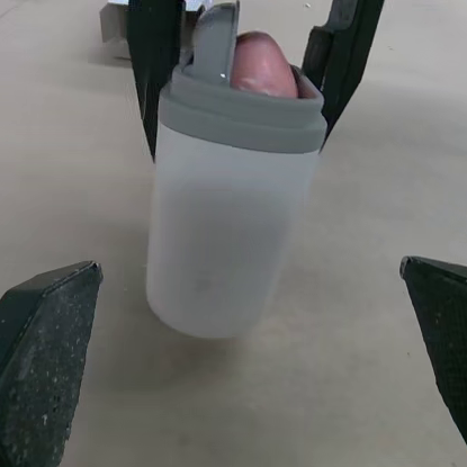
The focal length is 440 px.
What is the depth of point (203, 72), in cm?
11.2
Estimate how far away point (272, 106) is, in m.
0.106
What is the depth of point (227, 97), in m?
0.106
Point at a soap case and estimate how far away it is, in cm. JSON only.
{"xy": [226, 199], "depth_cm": 11.7}
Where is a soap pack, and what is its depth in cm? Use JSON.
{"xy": [114, 19], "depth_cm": 28.1}
